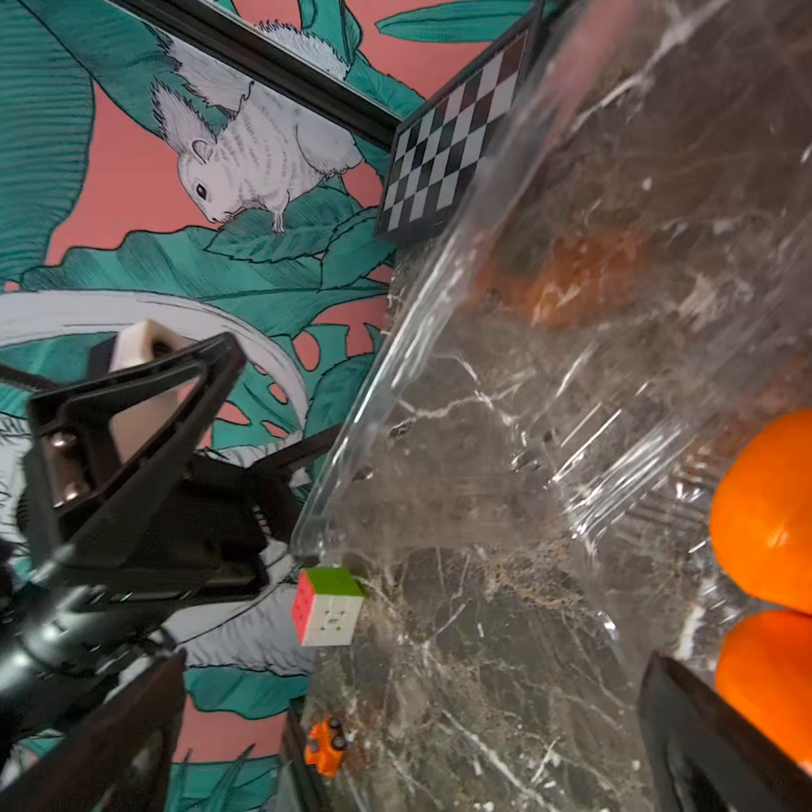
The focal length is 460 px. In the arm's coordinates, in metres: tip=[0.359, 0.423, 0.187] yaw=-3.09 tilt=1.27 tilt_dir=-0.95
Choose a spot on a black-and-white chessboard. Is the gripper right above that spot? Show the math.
Black-and-white chessboard: at (444, 137)
Going straight down, the gripper lands at: (799, 676)
Offset right in the image ≈ -0.125 m
Offset up in the image ≈ 0.416 m
Image right, in the arm's axes = (cos(yaw), sin(yaw)) = (cos(-3.09), sin(-3.09)) = (-0.999, -0.052)
Image up, in the arm's axes = (-sin(yaw), cos(yaw)) = (0.052, -0.999)
Move = offset right × image right + offset up × image up = -0.125 × (-0.999, -0.052) + 0.416 × (0.052, -0.999) = (0.147, -0.409) m
Goal = tip + move = (0.359, 0.423) + (0.147, -0.409) = (0.506, 0.014) m
Length of the move = √(0.147² + (-0.409)²) = 0.435 m
Lined up (within 0.02 m)? 0.435 ≥ 0.02, so no
